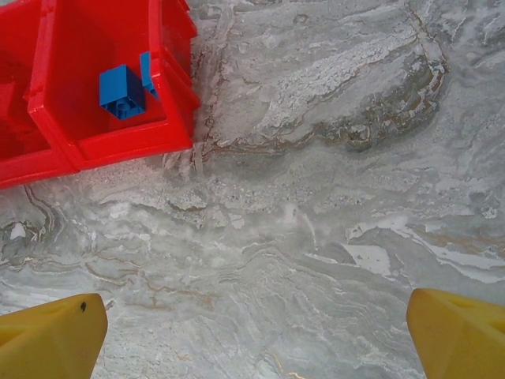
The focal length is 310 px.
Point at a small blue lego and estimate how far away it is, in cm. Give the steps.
Pixel: (121, 90)
Opposite edges: (112, 69), (128, 116)
Apparent size = √((128 - 112)² + (116 - 69)²) = 50 px
Actual size ≈ 4.8 cm
Distance = focal length · actual size / apparent size = 310 · 4.8 / 50 = 29.8 cm
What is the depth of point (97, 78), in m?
0.32
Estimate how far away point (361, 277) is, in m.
0.23
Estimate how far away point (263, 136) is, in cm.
28.0
